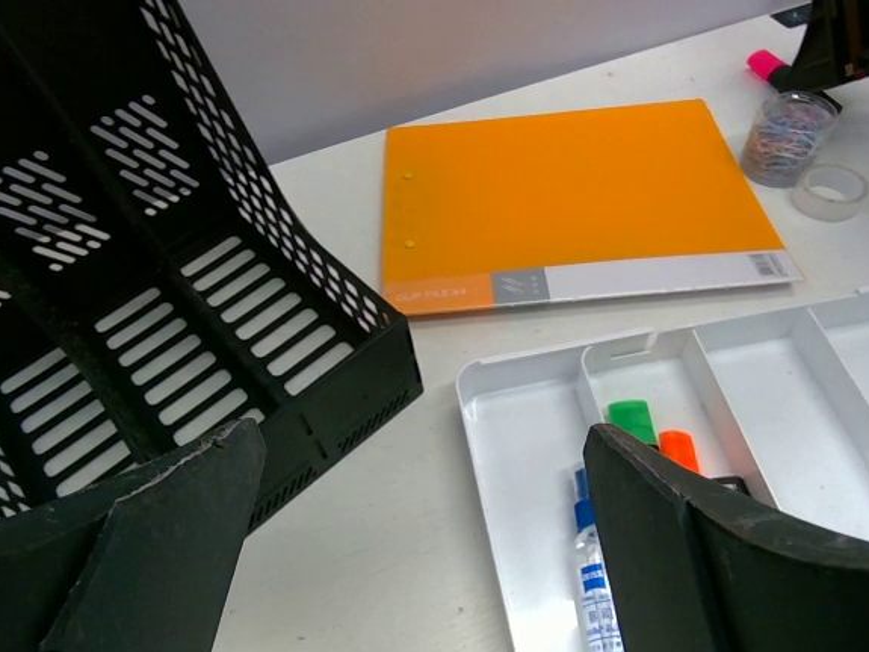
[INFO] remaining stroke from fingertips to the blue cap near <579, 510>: 7.5 centimetres.
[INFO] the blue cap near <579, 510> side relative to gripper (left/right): Right.
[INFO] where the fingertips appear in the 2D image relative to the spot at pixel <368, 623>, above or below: Above.
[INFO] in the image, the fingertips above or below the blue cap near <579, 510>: Above.
